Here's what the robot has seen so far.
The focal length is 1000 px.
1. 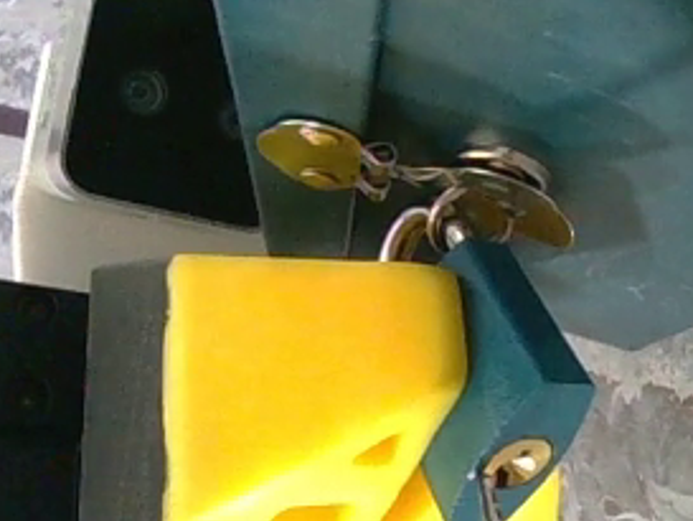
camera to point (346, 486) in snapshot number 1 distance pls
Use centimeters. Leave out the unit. 10.4
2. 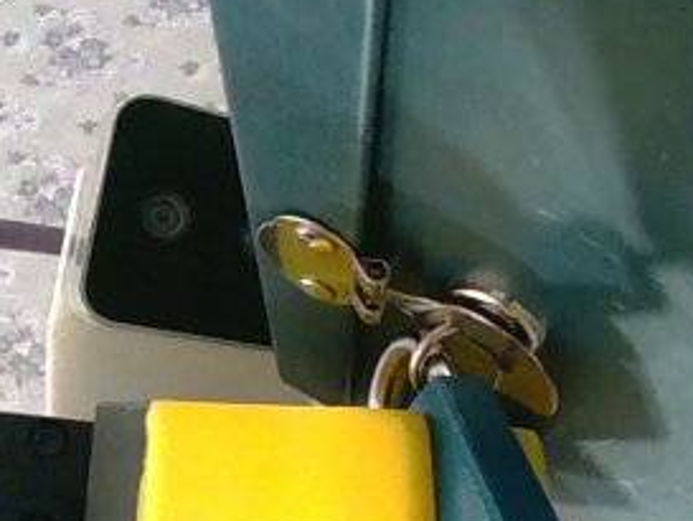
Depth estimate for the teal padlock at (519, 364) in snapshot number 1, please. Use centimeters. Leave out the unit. 9.6
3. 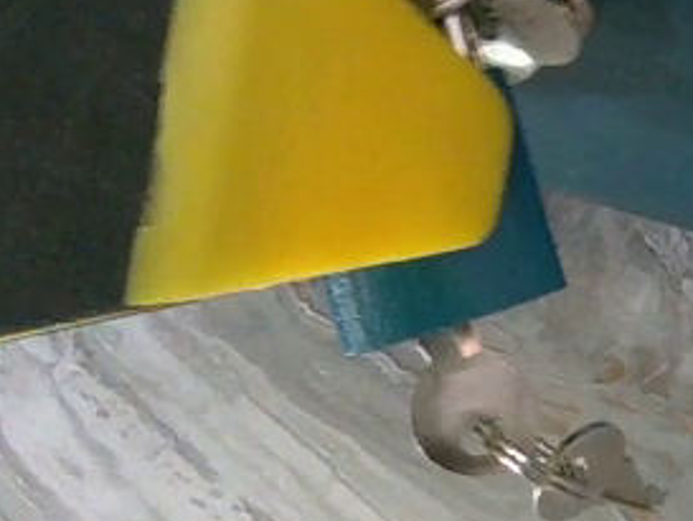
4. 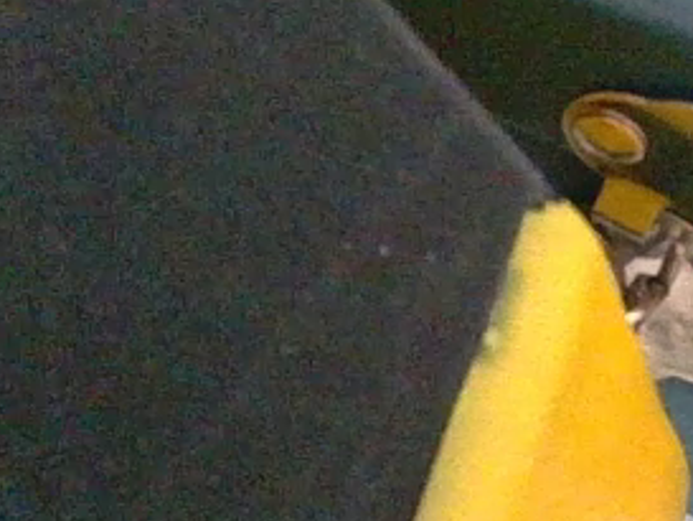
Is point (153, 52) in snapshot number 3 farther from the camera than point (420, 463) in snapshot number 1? No
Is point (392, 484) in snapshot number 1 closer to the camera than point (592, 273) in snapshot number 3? Yes
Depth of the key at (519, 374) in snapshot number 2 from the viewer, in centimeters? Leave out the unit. 11.3
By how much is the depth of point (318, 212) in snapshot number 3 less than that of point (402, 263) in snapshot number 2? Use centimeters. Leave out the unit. 3.6
